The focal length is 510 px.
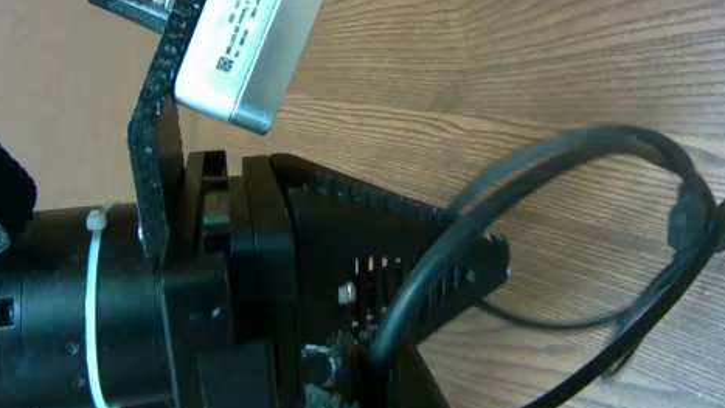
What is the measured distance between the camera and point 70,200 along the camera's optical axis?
732 mm

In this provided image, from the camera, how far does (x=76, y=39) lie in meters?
0.696

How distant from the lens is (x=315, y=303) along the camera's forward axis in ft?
0.423

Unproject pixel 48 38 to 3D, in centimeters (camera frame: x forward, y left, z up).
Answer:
(67.5, 41.9, 22.3)

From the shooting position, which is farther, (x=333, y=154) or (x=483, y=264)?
(x=333, y=154)

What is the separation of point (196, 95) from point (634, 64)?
0.334m

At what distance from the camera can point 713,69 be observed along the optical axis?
1.018 feet

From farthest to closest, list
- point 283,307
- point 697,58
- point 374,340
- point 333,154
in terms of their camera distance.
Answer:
point 333,154 > point 697,58 > point 283,307 > point 374,340

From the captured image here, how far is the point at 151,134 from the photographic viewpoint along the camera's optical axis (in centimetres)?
11.5

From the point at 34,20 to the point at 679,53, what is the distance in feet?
2.426

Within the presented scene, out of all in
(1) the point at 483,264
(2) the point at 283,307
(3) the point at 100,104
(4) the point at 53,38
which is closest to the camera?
(2) the point at 283,307

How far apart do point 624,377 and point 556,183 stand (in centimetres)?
14.4

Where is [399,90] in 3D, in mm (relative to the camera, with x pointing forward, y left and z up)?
(504, -38, 115)

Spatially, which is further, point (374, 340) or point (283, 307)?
point (283, 307)

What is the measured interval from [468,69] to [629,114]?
0.149 m

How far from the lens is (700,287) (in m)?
0.314

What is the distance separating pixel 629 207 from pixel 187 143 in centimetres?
68.9

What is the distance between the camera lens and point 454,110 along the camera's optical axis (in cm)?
45.4

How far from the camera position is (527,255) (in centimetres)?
40.1

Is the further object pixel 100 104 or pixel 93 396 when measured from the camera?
pixel 100 104

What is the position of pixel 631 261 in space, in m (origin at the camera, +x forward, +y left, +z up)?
(0.345, -0.187, -0.040)

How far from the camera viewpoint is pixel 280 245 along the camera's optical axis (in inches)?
4.55

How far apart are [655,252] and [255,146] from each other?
507 mm
